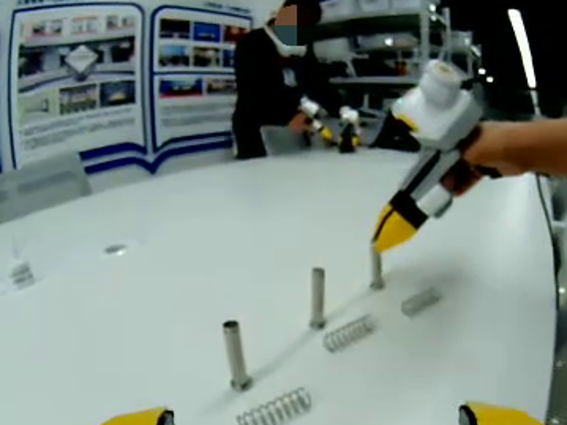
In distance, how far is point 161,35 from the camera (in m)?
2.086

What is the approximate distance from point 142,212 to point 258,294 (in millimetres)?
462

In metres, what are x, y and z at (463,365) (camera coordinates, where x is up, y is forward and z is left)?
(-0.126, 0.230, -0.151)

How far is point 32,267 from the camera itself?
449 millimetres

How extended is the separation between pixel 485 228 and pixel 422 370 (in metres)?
0.432

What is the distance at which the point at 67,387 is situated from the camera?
214mm

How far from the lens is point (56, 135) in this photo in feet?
5.663

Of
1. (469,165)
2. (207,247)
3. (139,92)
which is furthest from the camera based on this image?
(139,92)

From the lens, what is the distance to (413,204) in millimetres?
315

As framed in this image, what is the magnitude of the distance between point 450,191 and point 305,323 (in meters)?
0.191

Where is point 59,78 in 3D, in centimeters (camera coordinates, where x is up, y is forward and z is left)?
(89.0, 164.3, 141.5)

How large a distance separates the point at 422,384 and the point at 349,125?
4.796ft

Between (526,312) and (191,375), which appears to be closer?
(191,375)

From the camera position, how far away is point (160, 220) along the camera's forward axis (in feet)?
2.129

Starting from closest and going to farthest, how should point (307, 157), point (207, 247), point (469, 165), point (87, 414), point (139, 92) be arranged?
point (87, 414), point (469, 165), point (207, 247), point (307, 157), point (139, 92)

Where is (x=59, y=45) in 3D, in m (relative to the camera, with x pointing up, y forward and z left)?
(1.105, 1.572, 1.423)

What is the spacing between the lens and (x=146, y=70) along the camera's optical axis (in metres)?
2.085

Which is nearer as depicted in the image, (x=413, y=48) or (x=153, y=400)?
(x=153, y=400)

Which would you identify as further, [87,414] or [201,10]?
[201,10]

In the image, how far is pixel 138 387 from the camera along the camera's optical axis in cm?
22.4

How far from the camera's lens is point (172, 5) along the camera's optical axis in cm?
206.7

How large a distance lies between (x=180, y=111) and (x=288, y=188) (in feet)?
6.033

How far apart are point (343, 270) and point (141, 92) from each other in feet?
7.260
